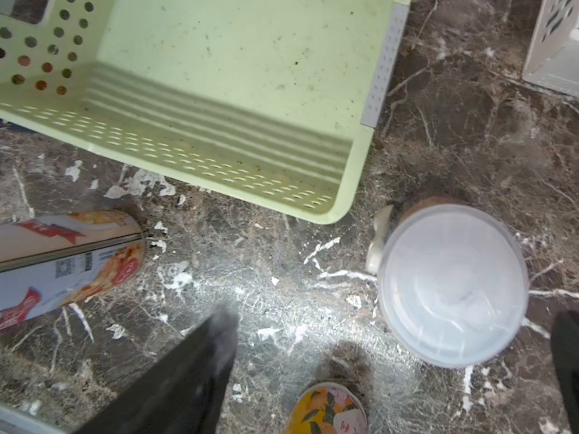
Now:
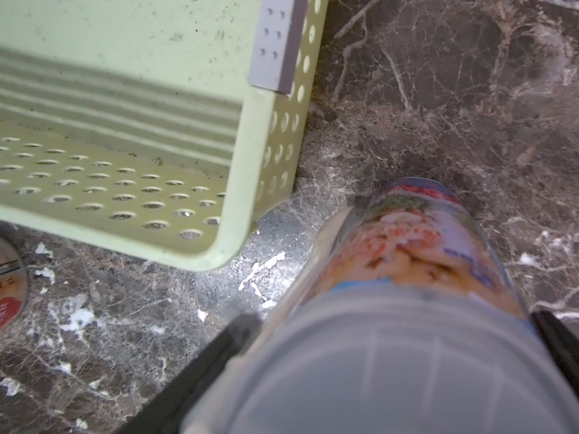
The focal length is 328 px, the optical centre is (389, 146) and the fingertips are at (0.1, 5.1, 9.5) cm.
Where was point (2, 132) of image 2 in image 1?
[148, 137]
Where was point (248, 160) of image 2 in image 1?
[357, 164]
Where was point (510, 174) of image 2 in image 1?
[496, 193]
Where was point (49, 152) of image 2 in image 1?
[184, 152]
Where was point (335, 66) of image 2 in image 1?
[384, 114]
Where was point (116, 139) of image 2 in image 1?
[229, 150]
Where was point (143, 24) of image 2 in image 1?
[258, 76]
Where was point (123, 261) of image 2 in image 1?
[220, 238]
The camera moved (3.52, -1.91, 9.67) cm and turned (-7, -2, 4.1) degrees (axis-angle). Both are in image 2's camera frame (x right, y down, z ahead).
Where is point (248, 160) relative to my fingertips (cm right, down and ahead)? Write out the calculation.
Same point in image 1: (357, 164)
Lens distortion: small
With the camera's turn undone = (357, 164) rotated by (7, 2, -4.1) degrees = (368, 126)
Parallax in x = 368 - 248 = 120 px
Pixels from centre = 368 - 389 = -21 px
Depth = (focal length × move right - pixels from centre × move ahead) / parallax = (328 × 3.52 - (-21) × 9.67) / 120 = (1154.56 - (-203.07)) / 120 = 1357.63 / 120 = 11.3 cm
Right of the camera = (x - centre x) × depth / focal length = (248 - 389) × 11.3 / 328 = -4.9 cm
Down from the camera = (y - centre y) × depth / focal length = (160 - 146) × 11.3 / 328 = 0.5 cm
Offset = (right, down, depth) - fingertips = (-4.9, 0.5, 11.3) - (0.1, 5.1, 9.5) = (-5.0, -4.6, 1.8) cm
Would the fingertips close on that exact spot? no
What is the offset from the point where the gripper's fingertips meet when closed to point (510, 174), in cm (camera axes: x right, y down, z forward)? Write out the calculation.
Same point in image 1: (496, 193)
Lens distortion: small, but non-square pixels can throw off triangulation
Depth ≈ 18.8 cm
Right of the camera = (x - centre x) × depth / focal length = (510 - 389) × 18.8 / 328 = 6.9 cm
Down from the camera = (y - centre y) × depth / focal length = (174 - 146) × 18.8 / 328 = 1.6 cm
Offset = (right, down, depth) - fingertips = (6.9, 1.6, 18.8) - (0.1, 5.1, 9.5) = (6.8, -3.5, 9.3) cm
Would the fingertips close on that exact spot? no
